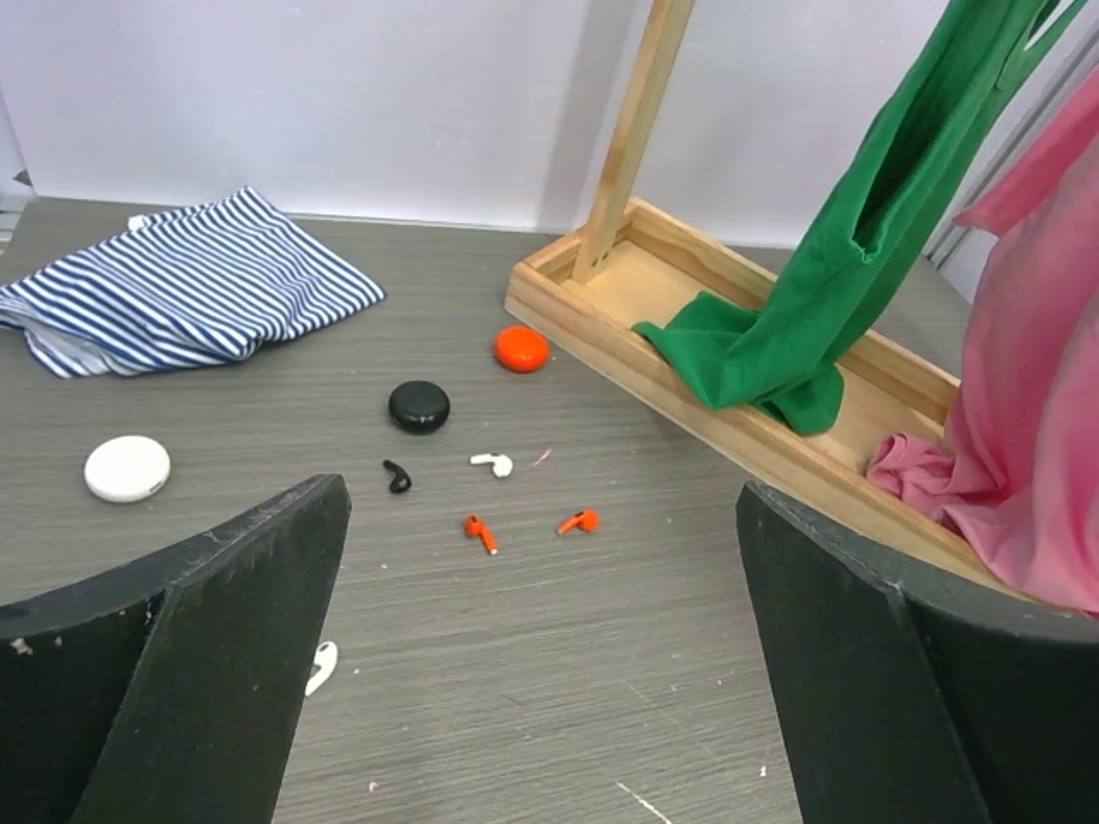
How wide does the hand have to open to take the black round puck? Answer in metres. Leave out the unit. 0.047
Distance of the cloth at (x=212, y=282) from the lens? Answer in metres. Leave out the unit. 0.562
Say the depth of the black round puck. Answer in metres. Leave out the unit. 0.533
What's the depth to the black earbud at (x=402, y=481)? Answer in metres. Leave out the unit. 0.496
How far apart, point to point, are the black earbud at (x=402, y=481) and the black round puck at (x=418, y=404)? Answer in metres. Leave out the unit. 0.068
